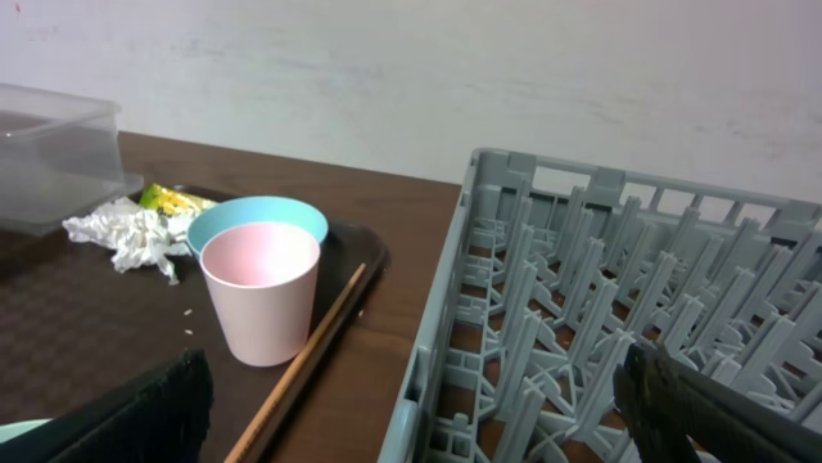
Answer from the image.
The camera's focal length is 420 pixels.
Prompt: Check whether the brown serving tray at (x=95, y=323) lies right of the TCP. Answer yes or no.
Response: no

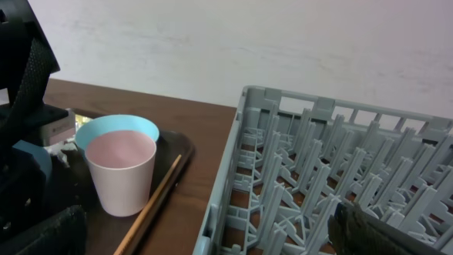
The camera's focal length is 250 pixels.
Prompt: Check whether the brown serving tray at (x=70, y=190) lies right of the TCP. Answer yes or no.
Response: no

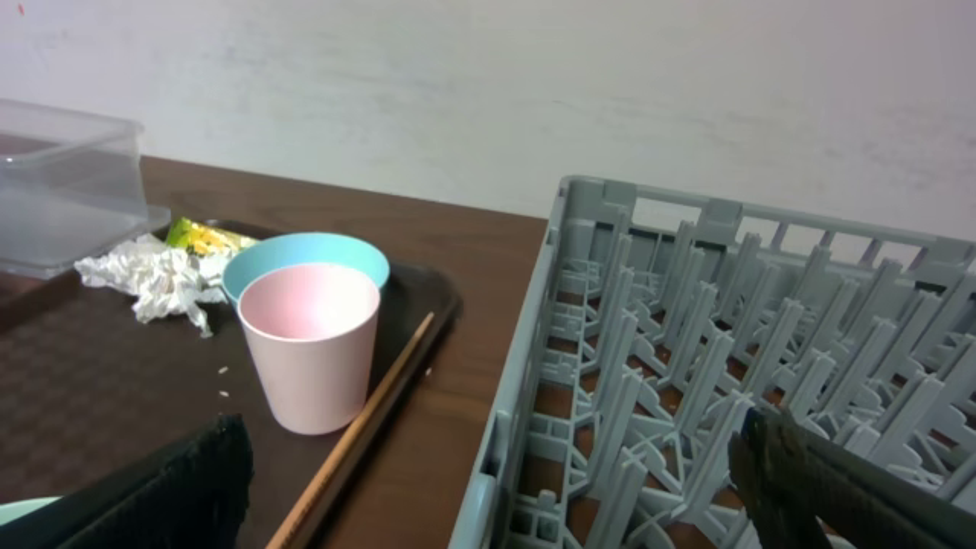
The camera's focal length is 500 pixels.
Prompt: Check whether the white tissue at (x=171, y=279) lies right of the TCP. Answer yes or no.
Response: no

